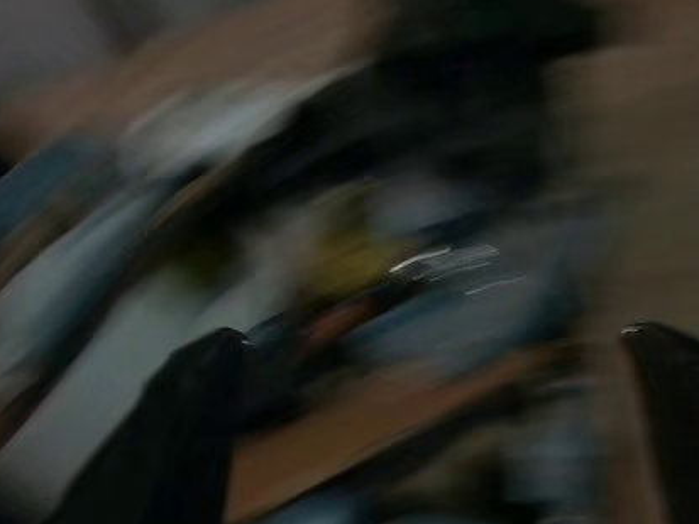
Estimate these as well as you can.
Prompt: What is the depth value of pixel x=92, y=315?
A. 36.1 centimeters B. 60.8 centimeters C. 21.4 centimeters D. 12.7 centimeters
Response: C

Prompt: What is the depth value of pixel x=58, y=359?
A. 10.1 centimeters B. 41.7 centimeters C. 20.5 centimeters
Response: C

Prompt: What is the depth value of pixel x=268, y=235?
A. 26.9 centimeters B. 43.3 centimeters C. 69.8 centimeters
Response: A

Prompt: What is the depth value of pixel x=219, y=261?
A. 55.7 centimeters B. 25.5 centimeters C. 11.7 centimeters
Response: B

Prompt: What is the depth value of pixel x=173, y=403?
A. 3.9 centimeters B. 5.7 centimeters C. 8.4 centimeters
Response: C

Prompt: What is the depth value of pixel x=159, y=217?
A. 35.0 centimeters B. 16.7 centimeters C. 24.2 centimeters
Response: C

